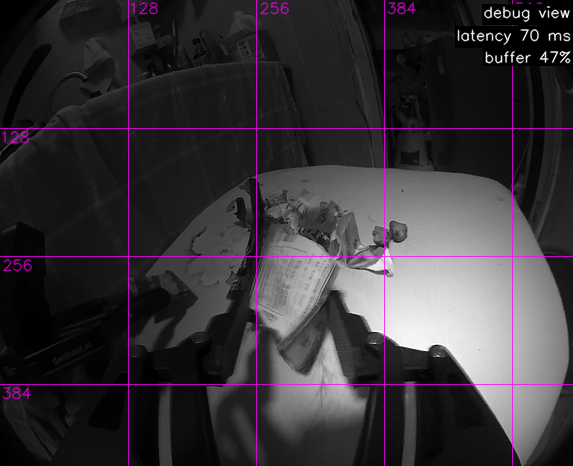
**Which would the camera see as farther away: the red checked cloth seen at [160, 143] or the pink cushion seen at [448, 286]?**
red checked cloth

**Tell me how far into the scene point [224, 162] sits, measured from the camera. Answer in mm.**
389

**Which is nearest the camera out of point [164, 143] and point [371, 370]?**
point [371, 370]

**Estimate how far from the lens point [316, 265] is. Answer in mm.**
107

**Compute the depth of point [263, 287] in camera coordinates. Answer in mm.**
113

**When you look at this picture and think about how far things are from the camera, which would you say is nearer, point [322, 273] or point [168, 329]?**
point [322, 273]

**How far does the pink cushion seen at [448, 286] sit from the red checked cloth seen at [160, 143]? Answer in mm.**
371

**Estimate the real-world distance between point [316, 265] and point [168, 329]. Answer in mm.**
145

